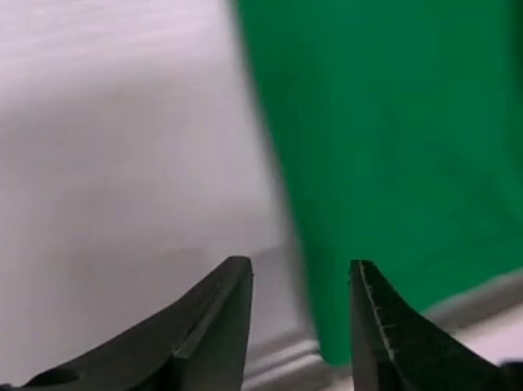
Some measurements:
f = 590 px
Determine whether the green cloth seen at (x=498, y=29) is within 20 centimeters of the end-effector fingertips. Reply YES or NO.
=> YES.
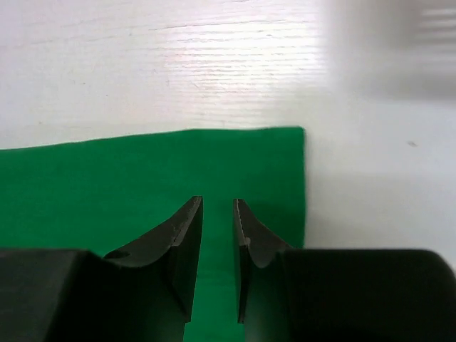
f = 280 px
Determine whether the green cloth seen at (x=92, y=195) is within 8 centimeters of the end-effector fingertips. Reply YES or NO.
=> NO.
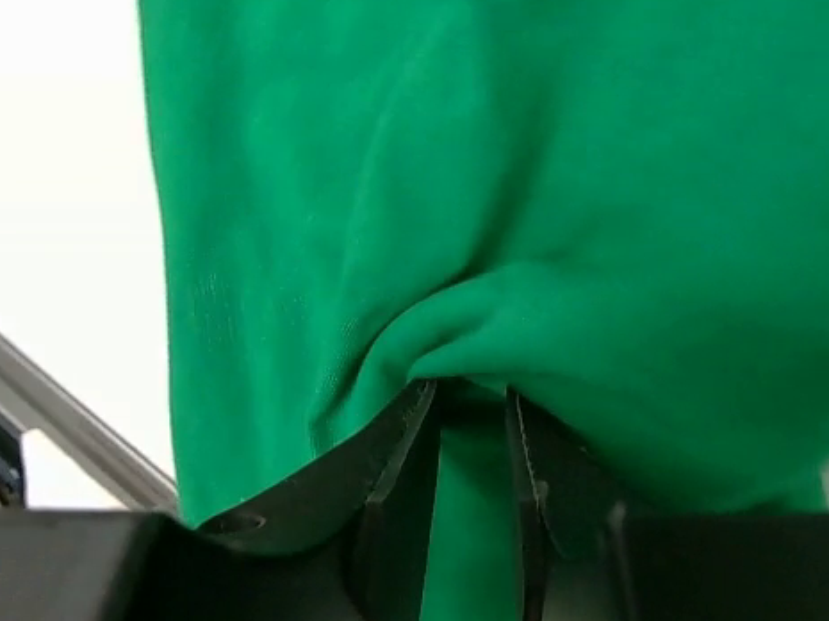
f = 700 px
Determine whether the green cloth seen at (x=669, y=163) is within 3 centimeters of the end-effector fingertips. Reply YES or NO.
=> NO.
